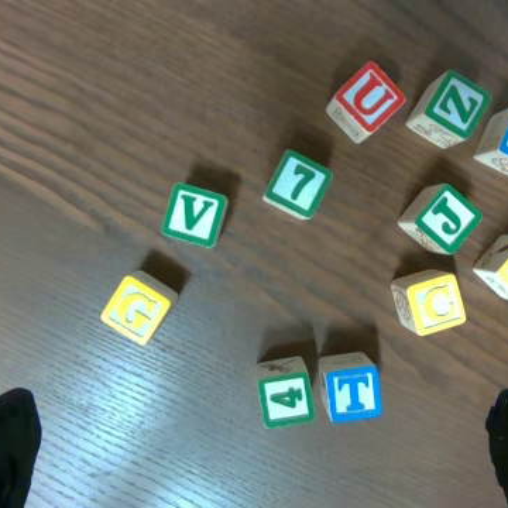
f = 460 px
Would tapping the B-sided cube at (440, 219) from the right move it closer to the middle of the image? Yes
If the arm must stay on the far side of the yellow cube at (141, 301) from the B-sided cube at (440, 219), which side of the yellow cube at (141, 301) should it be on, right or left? Left
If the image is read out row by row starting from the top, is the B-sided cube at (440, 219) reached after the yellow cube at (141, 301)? No
